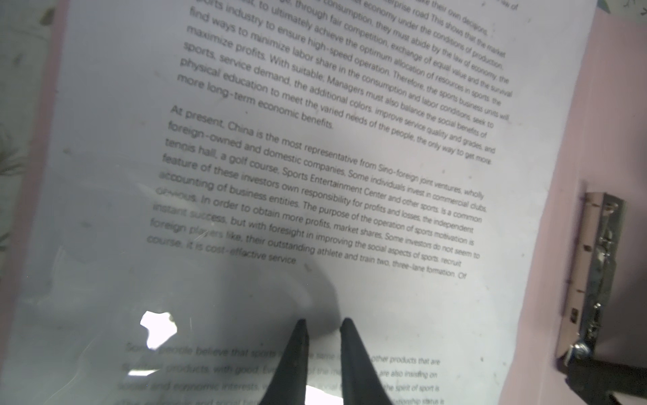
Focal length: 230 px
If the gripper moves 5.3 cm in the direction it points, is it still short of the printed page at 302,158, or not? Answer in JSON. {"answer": false}
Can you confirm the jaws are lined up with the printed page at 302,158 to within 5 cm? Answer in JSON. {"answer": false}
